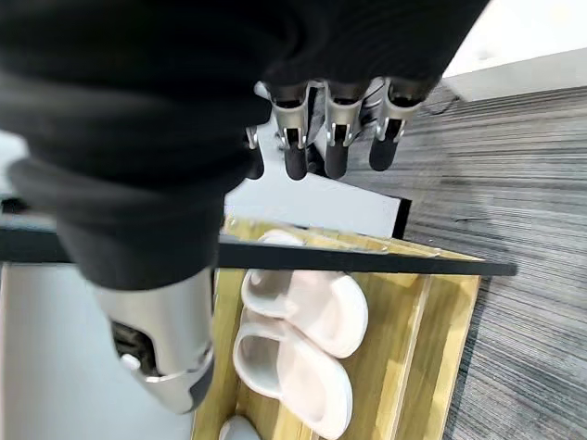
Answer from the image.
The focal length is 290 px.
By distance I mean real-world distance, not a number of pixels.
- need distance the point at [464, 209] to the point at [454, 183]
Reply in plain English.
- My estimate is 6.5 cm.
- Can you measure the point at [450, 366] to the point at [185, 232]? Reply in plain English.
- I'd say 64.8 cm.
- Give me the range from the camera to the point at [316, 428]. Reply in plain English.
- Close to 29.0 cm.
- How far does the point at [316, 428] sit from the point at [305, 400]? Reply in plain English.
- Around 2.9 cm, point to point.
- Find the depth of the point at [218, 335]. Reply in plain English.
- The point at [218, 335] sits about 45.0 cm away.
- How far from the camera would you say the point at [450, 366] is? Reply in plain English.
- Roughly 55.1 cm.
- I'm trying to figure out if the point at [305, 400] or the point at [454, 183] is closer to the camera. Which? Reply in plain English.
- The point at [305, 400] is nearer.
- Does the gap between the lens and the point at [464, 209] exceed 27 cm? Yes or no?
- yes
